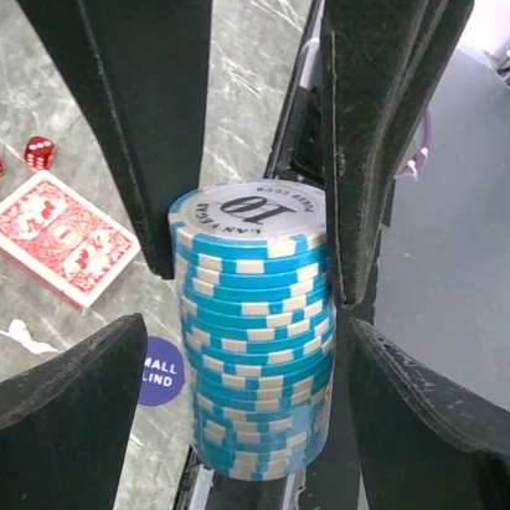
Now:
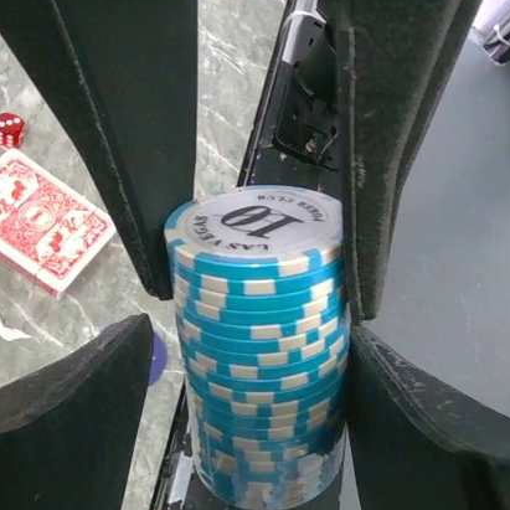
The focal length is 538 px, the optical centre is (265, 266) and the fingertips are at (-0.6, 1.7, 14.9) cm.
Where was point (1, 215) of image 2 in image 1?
[31, 233]
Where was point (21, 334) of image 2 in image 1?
[48, 347]
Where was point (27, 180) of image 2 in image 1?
[56, 200]
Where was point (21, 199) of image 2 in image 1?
[50, 218]
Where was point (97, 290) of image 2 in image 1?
[121, 307]
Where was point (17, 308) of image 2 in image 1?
[45, 322]
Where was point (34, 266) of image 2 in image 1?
[61, 282]
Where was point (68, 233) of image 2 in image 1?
[94, 251]
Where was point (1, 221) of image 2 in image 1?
[31, 239]
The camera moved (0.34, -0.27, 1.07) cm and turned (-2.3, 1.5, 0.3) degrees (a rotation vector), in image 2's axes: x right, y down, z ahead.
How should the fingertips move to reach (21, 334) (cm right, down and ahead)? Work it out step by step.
In image 1: (48, 347)
Lens distortion: small, but the shift is too small to rely on once the turn is undone
Depth ~ 33.2 cm
Right of the camera = (x - centre x) * depth / focal length = (21 - 265) * 33.2 / 538 = -15.1 cm
Down from the camera = (y - centre y) * depth / focal length = (334 - 266) * 33.2 / 538 = 4.2 cm
From the fingertips = (right, down, depth) - fingertips = (-15.1, 4.2, 33.2) - (-0.6, 1.7, 14.9) = (-14.5, 2.5, 18.3) cm
If I closed now, would that point be between the fingertips? no
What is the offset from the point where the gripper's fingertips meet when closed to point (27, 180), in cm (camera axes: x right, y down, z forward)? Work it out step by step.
In image 1: (56, 200)
Lens distortion: small, but the shift is too small to rely on once the turn is undone
Depth ~ 35.8 cm
Right of the camera = (x - centre x) * depth / focal length = (27 - 265) * 35.8 / 538 = -15.8 cm
Down from the camera = (y - centre y) * depth / focal length = (180 - 266) * 35.8 / 538 = -5.7 cm
From the fingertips = (right, down, depth) - fingertips = (-15.8, -5.7, 35.8) - (-0.6, 1.7, 14.9) = (-15.2, -7.4, 20.9) cm
If I closed now, would that point be between the fingertips? no
